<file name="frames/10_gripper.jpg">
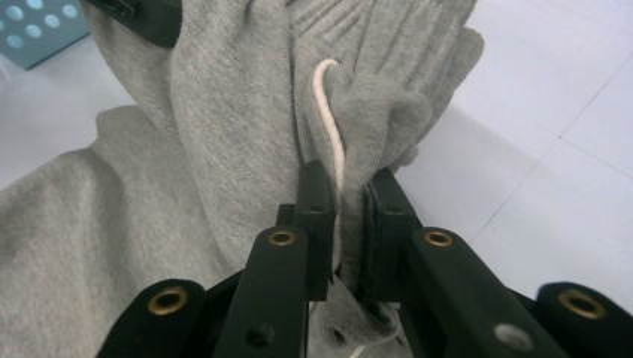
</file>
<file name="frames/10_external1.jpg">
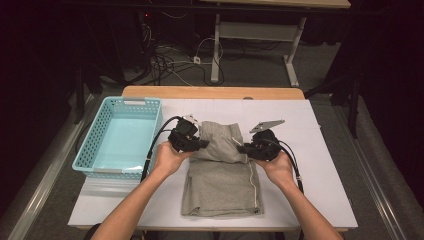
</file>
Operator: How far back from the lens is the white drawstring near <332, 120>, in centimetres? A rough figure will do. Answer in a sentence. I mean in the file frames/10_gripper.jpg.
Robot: The white drawstring near <332, 120> lies at roughly 9 cm from the camera.
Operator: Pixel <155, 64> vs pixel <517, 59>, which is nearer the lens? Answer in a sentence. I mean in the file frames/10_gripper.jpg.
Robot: Comparing pixel <155, 64> with pixel <517, 59>, the nearer to the camera is pixel <155, 64>.
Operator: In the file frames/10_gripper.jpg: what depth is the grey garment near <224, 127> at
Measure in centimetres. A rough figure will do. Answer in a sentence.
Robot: The distance between the lens and the grey garment near <224, 127> is 10 cm.
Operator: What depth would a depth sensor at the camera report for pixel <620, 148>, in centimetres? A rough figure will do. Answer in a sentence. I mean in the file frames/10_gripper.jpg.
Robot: Pixel <620, 148> sits 18 cm from the camera.
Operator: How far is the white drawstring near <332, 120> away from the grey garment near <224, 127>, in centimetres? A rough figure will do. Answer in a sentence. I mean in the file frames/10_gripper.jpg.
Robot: Between the white drawstring near <332, 120> and the grey garment near <224, 127>, the distance is 3 cm.
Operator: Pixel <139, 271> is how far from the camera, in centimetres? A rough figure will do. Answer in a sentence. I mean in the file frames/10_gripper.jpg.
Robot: The estimated depth of pixel <139, 271> from the camera is 16 cm.
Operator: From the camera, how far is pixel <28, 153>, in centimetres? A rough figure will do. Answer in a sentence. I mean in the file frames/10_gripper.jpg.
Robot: The estimated depth of pixel <28, 153> from the camera is 22 cm.
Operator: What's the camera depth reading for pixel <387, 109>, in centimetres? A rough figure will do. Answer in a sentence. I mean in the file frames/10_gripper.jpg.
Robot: The camera is separated from pixel <387, 109> by 8 cm.
